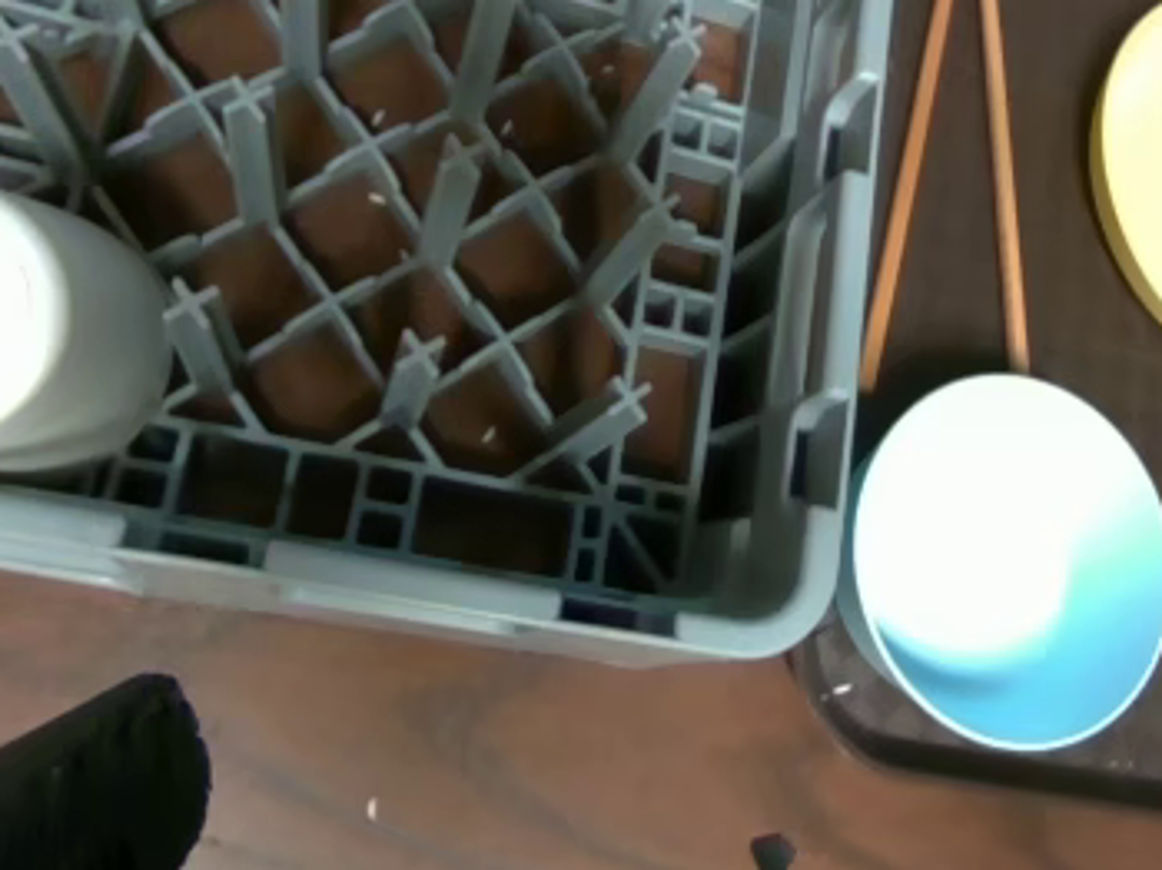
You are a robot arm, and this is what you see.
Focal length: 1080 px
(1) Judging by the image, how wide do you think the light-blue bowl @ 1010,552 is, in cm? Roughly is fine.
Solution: 11
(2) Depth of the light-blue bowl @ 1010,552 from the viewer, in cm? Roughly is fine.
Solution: 39
